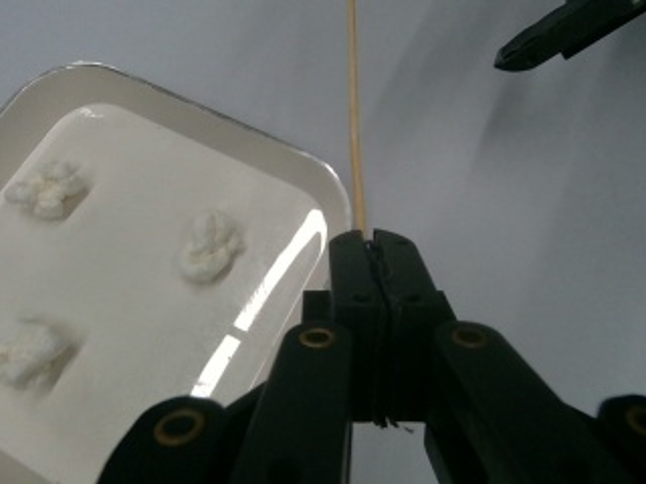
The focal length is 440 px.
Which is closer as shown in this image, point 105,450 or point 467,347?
point 467,347

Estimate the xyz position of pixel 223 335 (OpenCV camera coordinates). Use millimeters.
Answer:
(-37, 35, 162)

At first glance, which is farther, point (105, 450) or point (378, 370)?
point (105, 450)

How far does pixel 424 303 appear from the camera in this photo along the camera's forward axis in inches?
3.11

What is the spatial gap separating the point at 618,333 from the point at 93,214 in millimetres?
209

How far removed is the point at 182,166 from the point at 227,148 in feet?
0.068

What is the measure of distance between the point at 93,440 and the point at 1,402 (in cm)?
3.8

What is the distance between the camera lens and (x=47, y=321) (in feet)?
0.542

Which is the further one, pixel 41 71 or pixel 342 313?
pixel 41 71

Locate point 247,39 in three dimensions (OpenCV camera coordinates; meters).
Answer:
(-0.036, -0.097, 0.209)

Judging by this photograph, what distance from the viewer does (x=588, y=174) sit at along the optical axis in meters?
0.181

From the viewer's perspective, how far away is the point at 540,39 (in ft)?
0.458

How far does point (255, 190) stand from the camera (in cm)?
18.0

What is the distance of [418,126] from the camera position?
19.1 cm

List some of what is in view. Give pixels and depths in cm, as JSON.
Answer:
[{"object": "white tray", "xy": [97, 77], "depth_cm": 18.4}, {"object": "thin wooden skewer", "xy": [354, 111], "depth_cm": 19.2}]

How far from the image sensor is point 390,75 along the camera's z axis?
20.0 cm

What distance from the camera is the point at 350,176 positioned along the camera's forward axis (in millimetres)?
185

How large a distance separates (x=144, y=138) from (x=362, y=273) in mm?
140
